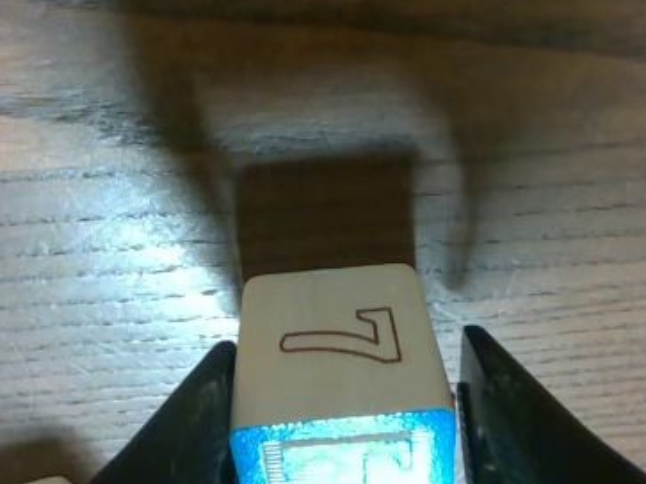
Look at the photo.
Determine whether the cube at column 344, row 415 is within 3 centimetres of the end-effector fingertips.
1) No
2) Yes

2

